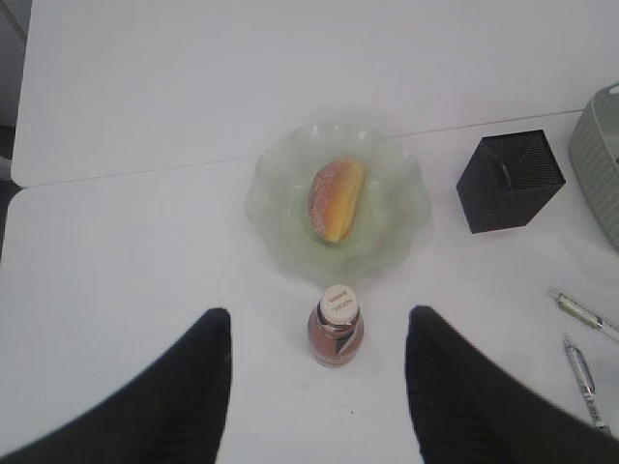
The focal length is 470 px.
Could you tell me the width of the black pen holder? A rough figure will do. 5 inches
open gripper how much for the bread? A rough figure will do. 2 inches
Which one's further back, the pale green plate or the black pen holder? the pale green plate
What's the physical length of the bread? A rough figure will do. 4 inches
